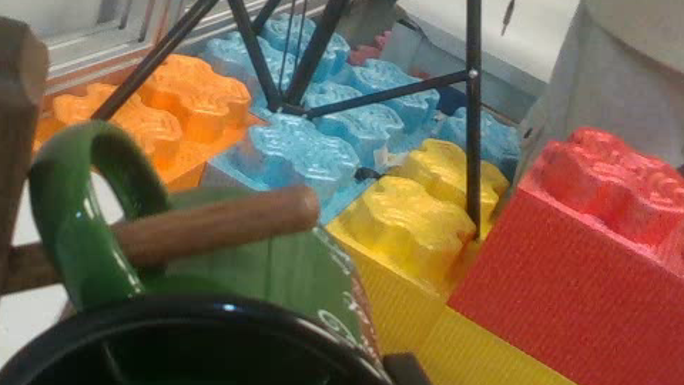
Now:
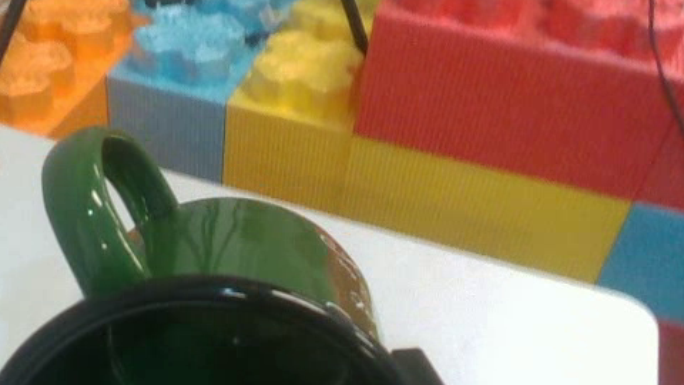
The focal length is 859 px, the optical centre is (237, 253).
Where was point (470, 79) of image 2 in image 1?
[598, 286]
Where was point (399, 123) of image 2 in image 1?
[503, 307]
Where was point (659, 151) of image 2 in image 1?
out of view
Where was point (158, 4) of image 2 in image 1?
[280, 110]
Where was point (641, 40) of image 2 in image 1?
out of view
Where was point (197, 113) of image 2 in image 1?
hidden
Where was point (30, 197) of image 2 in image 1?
hidden
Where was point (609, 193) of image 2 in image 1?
out of view
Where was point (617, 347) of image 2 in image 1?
out of view
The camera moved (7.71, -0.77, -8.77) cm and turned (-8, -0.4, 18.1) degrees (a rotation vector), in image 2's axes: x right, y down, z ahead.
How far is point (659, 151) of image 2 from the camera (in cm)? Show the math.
Same point in image 1: out of view, so can't triangulate
Depth by eye ~ 85.5 cm
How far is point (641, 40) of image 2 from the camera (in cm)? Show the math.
Same point in image 1: out of view, so can't triangulate
Depth by eye ~ 81.1 cm
